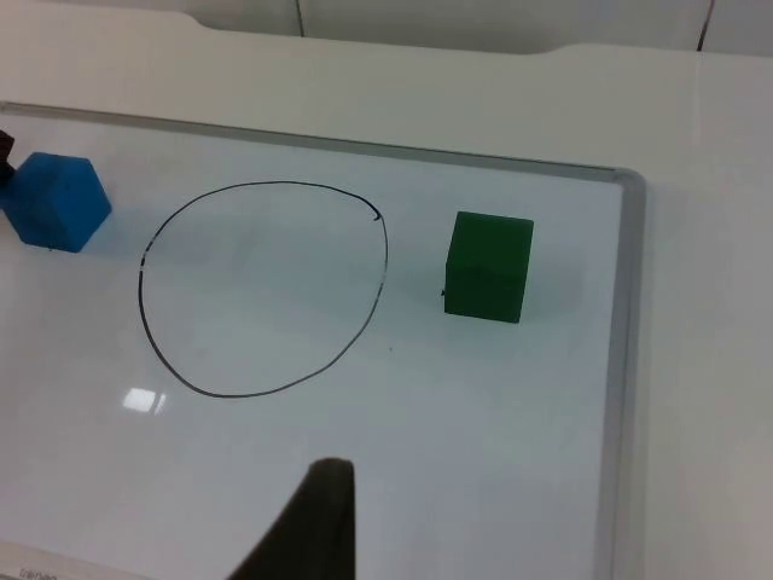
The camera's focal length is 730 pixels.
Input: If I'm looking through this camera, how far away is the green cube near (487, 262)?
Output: 44.6 centimetres
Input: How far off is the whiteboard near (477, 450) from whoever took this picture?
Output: 41.7 centimetres
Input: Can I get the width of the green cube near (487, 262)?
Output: 4.9 centimetres
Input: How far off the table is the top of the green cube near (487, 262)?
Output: 5.2 centimetres
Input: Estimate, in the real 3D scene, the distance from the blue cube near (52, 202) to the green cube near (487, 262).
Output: 30.2 centimetres
